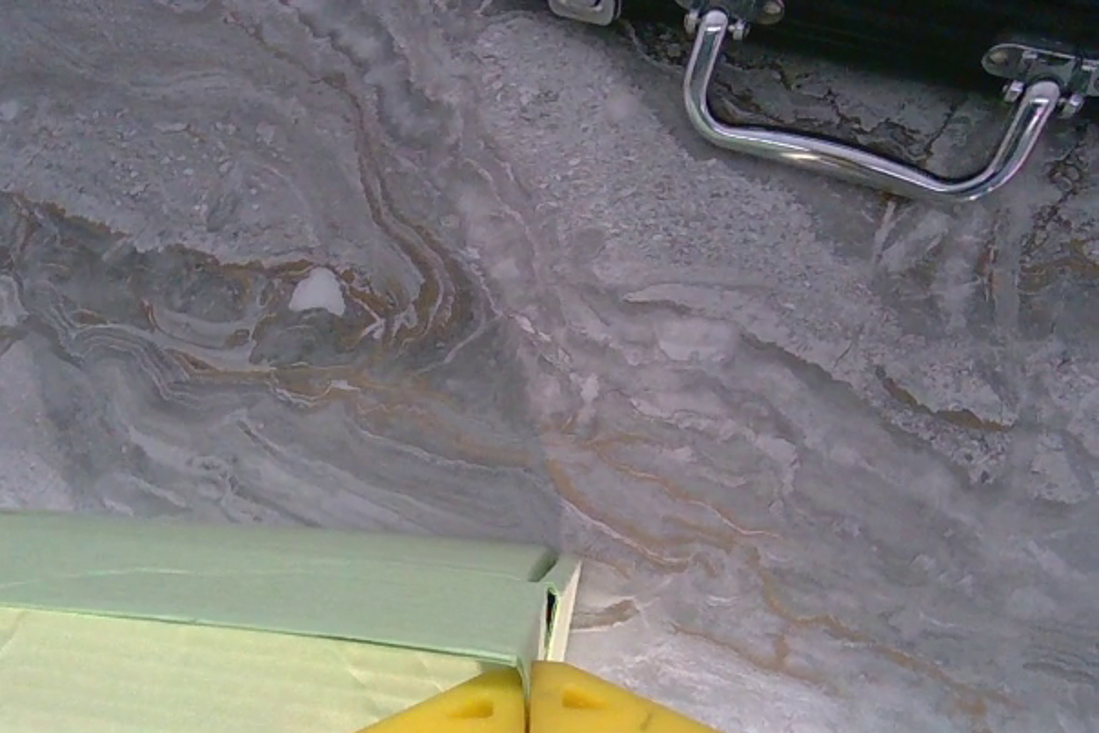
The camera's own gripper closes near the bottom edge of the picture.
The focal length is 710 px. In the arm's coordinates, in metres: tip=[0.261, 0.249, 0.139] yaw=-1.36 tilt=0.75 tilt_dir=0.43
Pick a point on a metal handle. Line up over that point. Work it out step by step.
Metal handle: at (845, 155)
Going straight down, the gripper lands at: (608, 672)
Error right in the picture ~ 0.084 m
Error up in the picture ~ 0.154 m
Picture right, in the arm's axes = (cos(yaw), sin(yaw)) = (cos(-1.36), sin(-1.36)) = (0.209, -0.978)
Picture up, in the arm's axes = (-sin(yaw), cos(yaw)) = (0.978, 0.209)
Move = error right * picture right + error up * picture up = 0.084 * (0.209, -0.978) + 0.154 * (0.978, 0.209) = (0.168, -0.050) m
New position = tip + move = (0.261, 0.249) + (0.168, -0.050) = (0.429, 0.199) m
Distance to move = sqrt(0.168**2 + (-0.050)**2) = 0.175 m
Already lined up (within 0.02 m)? 0.175 >= 0.02, so no
